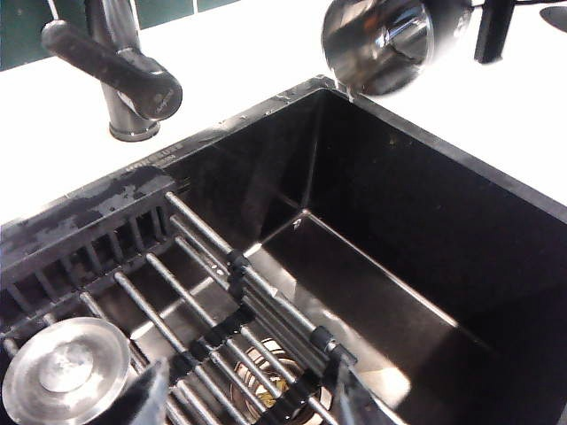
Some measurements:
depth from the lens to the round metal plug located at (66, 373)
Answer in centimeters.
About 29.1 cm.
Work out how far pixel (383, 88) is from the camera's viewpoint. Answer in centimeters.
About 31.4 cm.
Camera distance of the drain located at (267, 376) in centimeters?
About 32.2 cm.
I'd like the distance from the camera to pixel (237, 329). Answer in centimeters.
About 34.2 cm.
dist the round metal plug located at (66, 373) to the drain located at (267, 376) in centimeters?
About 14.6 cm.
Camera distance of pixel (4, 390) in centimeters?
About 28.6 cm.
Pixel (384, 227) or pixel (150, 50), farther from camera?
Pixel (384, 227).
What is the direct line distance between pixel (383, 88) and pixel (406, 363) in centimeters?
About 32.7 cm.
